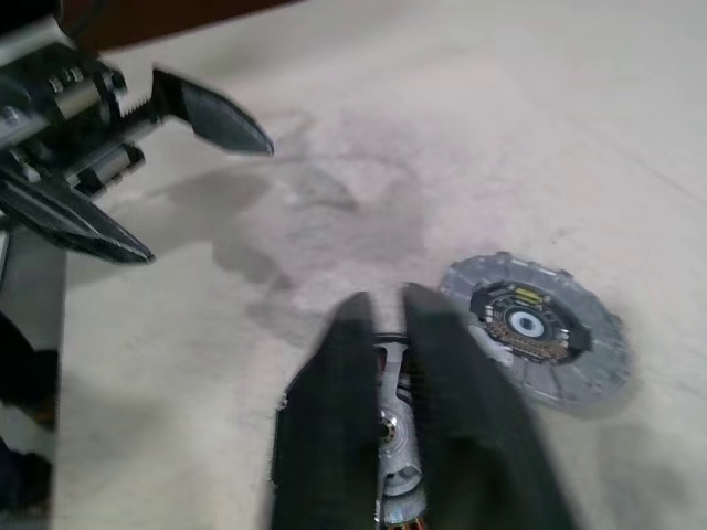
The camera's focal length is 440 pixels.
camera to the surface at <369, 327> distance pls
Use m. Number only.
0.078
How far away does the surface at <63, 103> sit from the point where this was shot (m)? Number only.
0.185
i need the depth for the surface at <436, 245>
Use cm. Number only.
25.5
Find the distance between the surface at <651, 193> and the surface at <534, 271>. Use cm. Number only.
10.3
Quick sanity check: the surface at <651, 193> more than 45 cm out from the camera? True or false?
false
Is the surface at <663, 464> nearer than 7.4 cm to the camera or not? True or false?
false
